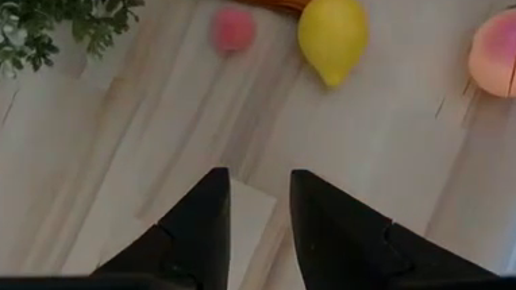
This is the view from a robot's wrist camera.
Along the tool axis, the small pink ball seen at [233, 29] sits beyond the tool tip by 193 mm.
